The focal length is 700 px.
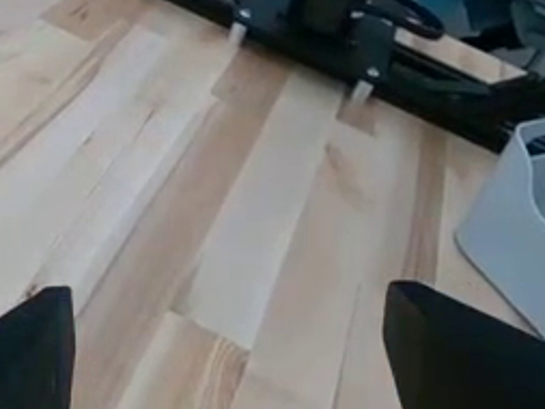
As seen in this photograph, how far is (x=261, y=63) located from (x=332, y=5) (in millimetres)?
68

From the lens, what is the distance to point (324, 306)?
0.376m

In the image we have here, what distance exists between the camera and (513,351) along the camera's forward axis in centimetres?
8.4

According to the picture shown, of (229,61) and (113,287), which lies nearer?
(113,287)

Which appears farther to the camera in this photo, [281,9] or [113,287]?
[281,9]

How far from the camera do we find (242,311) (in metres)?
0.351

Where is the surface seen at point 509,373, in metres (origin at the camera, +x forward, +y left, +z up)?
(0.079, -0.025, -0.018)

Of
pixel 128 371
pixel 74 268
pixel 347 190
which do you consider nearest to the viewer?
pixel 128 371

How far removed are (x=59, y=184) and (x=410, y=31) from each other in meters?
0.378

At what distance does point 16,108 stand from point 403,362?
0.345 m

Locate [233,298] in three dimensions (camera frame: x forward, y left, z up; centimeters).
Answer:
(35.5, 2.1, -4.7)

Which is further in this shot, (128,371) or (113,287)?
(113,287)

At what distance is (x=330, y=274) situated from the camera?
39.7 cm

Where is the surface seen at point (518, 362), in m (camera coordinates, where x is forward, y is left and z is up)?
(0.081, -0.026, -0.017)

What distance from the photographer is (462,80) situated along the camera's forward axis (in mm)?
607

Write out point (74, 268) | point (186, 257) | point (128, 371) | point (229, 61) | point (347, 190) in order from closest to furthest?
1. point (128, 371)
2. point (74, 268)
3. point (186, 257)
4. point (347, 190)
5. point (229, 61)

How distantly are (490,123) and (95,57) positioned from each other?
12.12 inches

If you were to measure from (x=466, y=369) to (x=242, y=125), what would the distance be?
394 mm

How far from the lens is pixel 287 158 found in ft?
1.521

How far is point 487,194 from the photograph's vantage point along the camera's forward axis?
44.0cm

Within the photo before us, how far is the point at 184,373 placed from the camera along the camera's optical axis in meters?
0.310

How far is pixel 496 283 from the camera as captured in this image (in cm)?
44.6

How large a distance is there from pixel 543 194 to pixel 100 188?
31.1cm
